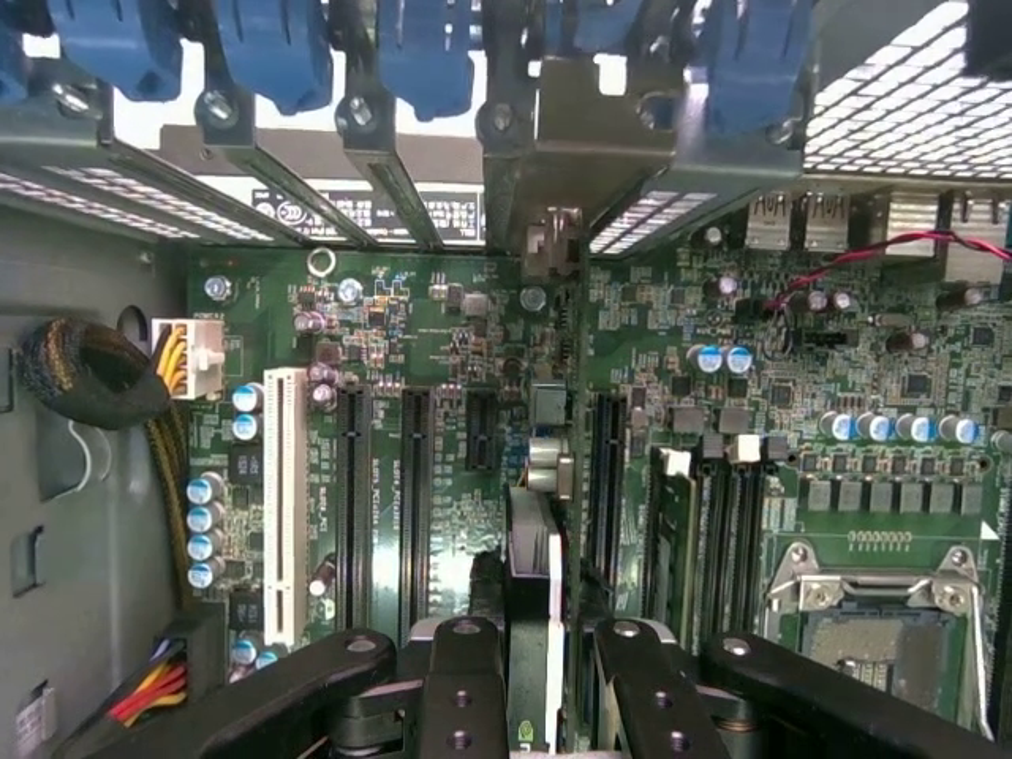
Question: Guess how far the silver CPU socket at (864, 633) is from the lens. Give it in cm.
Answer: 21.0 centimetres.

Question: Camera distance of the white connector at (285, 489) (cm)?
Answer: 19.2 centimetres.

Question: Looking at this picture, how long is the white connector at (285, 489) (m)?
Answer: 0.087 metres.

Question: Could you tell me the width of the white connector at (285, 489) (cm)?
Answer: 1.4 centimetres.

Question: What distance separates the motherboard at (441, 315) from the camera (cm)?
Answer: 20.0 centimetres.

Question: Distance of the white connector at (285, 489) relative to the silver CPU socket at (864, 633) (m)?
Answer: 0.198 metres.

